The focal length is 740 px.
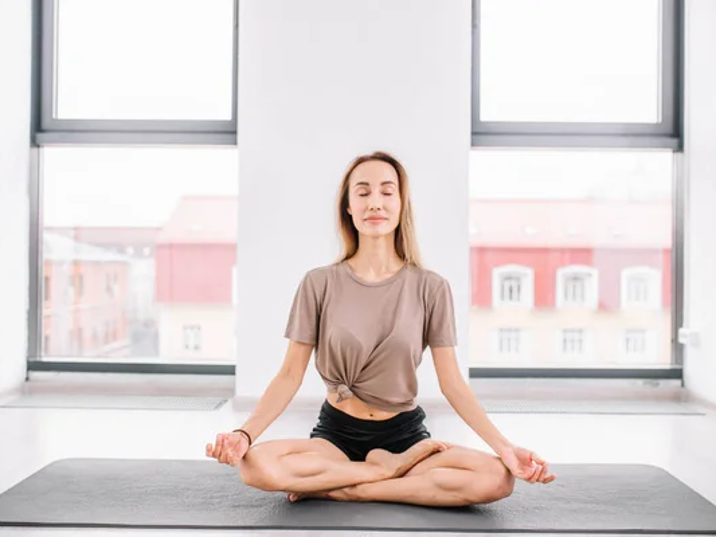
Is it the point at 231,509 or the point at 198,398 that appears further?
the point at 198,398

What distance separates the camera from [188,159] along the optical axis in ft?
12.6

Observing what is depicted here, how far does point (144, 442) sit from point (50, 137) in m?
1.86

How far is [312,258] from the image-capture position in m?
3.46

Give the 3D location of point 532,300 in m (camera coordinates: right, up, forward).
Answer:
(0.90, -0.16, 3.82)

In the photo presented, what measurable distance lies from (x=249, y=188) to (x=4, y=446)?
1.50 m

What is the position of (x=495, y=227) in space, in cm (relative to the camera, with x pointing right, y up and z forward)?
(71, 21, 381)

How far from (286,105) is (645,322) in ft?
6.93

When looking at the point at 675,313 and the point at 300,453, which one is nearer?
the point at 300,453

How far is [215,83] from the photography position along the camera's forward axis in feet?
12.5

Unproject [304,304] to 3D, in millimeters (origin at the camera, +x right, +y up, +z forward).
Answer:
(-148, -98, 2036)

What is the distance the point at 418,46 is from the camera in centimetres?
343

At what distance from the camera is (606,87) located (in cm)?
378

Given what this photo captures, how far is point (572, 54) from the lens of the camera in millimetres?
3794

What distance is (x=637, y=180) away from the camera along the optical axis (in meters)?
3.79

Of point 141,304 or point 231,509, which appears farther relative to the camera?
point 141,304

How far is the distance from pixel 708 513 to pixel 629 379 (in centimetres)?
189

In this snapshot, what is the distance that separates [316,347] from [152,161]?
216 centimetres

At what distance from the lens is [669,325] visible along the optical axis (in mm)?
3767

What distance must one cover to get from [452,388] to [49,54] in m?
2.96

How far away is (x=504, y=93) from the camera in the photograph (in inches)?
148
